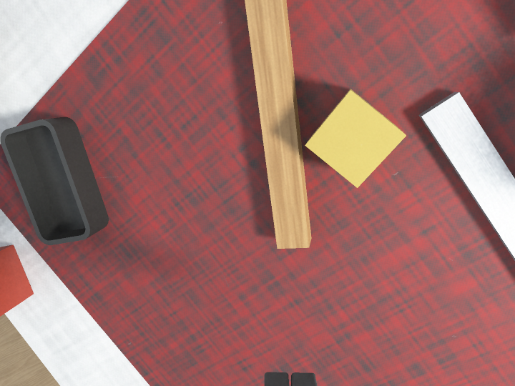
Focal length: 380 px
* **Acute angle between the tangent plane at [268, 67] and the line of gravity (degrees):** 90 deg
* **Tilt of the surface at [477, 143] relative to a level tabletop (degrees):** 0 deg
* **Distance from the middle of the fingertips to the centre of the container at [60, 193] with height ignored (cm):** 15.5 centimeters
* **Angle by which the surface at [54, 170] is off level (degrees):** 0 deg
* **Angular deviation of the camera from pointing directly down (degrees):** 21 deg
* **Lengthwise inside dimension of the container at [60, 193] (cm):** 6.3 centimeters
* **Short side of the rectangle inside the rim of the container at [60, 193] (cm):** 3.1 centimeters
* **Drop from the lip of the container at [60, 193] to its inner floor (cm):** 1.5 centimeters
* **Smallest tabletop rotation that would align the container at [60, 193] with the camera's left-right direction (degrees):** 76 deg
